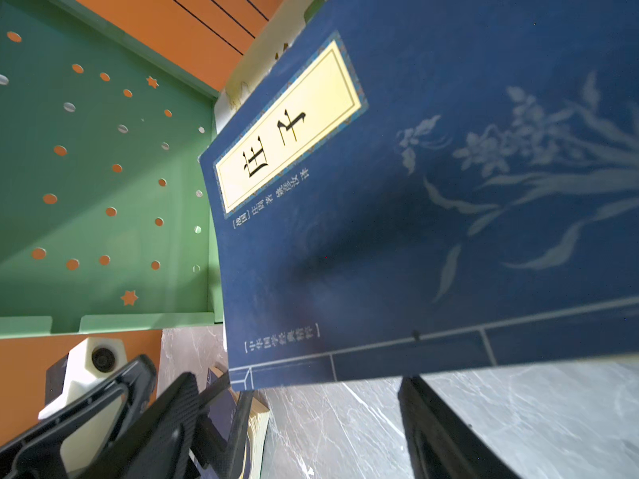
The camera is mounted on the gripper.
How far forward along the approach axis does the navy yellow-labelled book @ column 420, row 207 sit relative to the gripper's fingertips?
20 millimetres
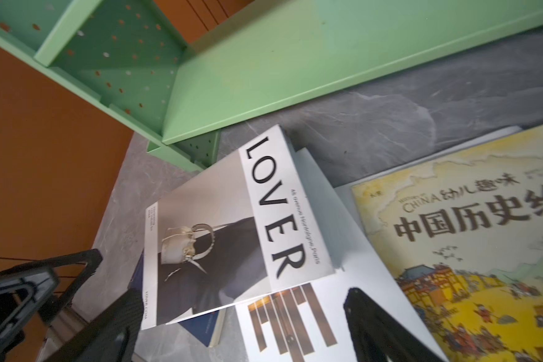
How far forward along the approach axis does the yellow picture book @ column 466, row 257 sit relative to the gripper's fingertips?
82 millimetres
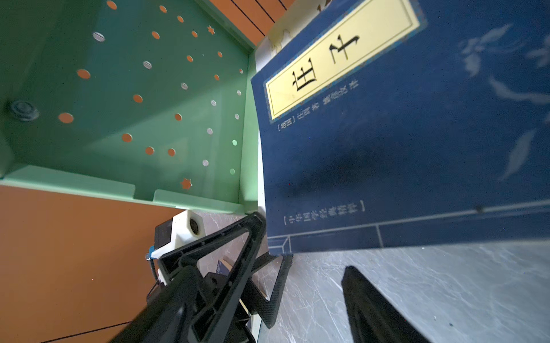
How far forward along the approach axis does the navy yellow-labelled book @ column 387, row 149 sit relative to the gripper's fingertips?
22 millimetres
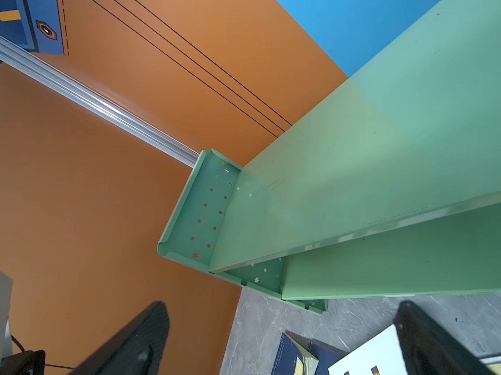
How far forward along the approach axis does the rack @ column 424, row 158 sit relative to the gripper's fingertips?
85 millimetres
